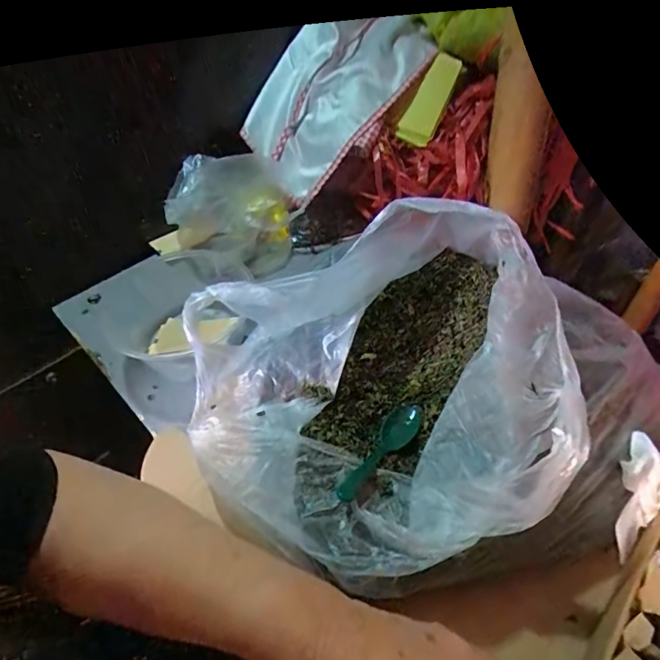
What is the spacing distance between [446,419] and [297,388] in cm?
14.6

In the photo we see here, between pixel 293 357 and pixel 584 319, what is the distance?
0.289 m

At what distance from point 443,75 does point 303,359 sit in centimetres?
44.1

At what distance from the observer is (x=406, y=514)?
1.086ft

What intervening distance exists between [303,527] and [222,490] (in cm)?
7.5

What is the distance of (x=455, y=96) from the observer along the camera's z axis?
1.907 feet

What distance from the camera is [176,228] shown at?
2.087 ft

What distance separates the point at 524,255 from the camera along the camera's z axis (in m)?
0.340

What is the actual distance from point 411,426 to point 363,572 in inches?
6.18

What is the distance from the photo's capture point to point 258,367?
0.437 metres

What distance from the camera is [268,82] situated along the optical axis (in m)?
0.659

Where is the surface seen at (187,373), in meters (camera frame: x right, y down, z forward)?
(-0.168, 0.051, 0.508)

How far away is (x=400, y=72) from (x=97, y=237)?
1.642 feet

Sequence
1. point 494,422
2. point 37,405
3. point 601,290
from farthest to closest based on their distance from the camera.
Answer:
1. point 601,290
2. point 37,405
3. point 494,422

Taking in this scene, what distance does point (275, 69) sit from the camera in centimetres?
65.7

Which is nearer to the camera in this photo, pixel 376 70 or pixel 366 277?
pixel 366 277

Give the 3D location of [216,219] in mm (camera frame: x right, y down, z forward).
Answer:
(-164, -160, 622)

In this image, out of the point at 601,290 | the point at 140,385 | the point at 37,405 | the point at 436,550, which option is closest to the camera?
the point at 436,550

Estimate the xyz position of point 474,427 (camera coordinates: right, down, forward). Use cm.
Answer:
(12.2, 8.2, 36.4)

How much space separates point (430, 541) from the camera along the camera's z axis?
1.017 feet

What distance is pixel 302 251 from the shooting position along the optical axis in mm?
652

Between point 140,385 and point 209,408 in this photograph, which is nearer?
point 209,408

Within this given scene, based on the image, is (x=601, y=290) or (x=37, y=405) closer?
(x=37, y=405)
